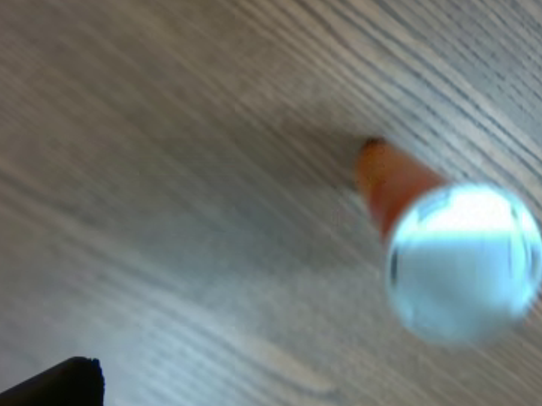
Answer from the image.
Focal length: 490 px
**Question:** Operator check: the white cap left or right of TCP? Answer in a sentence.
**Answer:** Aligning the TCP with the white cap requires a shift to the right.

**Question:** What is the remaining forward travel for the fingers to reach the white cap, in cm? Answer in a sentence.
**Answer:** Along where the gripper points, the separation between its tips and the white cap is 1.5 centimetres.

